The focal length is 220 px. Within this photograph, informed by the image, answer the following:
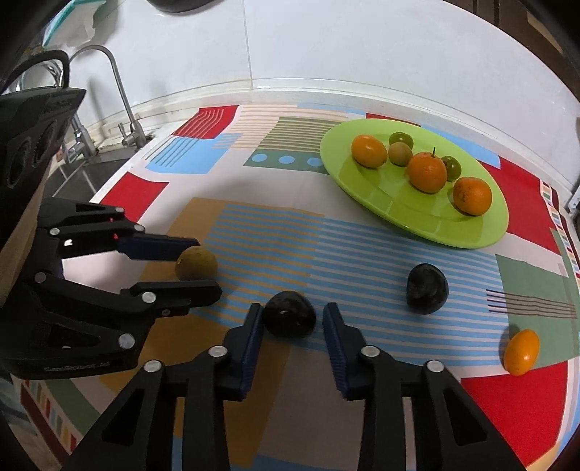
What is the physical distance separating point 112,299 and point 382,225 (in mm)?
179

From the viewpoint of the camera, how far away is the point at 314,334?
11.9 cm

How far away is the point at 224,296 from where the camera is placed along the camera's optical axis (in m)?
0.134

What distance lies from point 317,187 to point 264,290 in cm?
10.6

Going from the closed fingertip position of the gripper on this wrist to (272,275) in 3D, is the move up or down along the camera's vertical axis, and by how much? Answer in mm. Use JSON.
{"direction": "up", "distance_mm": 20}

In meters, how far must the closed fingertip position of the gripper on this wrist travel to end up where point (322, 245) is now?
0.050

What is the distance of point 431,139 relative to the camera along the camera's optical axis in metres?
0.230

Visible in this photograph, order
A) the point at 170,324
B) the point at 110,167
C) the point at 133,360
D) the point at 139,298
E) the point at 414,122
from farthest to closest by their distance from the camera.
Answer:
the point at 110,167, the point at 414,122, the point at 170,324, the point at 139,298, the point at 133,360

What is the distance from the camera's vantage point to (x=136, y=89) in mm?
307

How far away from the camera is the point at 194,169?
22.4 cm

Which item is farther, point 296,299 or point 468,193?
point 468,193

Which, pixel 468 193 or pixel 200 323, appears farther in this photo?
pixel 468 193

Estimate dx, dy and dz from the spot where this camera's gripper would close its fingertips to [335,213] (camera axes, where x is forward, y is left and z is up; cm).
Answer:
(4.3, -3.2, 6.5)

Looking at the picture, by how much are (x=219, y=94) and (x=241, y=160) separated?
0.197 metres

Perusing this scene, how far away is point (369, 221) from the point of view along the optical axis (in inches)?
6.53

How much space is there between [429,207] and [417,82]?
21.9 cm

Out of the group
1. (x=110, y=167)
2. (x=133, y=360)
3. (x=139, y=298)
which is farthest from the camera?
(x=110, y=167)

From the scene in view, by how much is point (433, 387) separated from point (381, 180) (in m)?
0.180

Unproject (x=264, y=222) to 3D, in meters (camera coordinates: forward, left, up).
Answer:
(0.169, 0.022, 0.020)

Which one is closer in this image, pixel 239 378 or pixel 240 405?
pixel 239 378

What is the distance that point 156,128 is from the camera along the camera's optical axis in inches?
13.92

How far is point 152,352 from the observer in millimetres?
110

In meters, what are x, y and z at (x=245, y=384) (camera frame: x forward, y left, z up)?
(0.065, 0.016, -0.046)

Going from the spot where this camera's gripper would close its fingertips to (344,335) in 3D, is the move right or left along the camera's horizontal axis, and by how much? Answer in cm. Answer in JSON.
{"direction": "right", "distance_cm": 2.0}

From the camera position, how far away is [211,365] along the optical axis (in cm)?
6.4

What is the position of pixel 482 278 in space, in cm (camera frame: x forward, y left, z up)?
(12.9, -15.1, -2.4)

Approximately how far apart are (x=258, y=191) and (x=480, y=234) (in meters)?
0.197
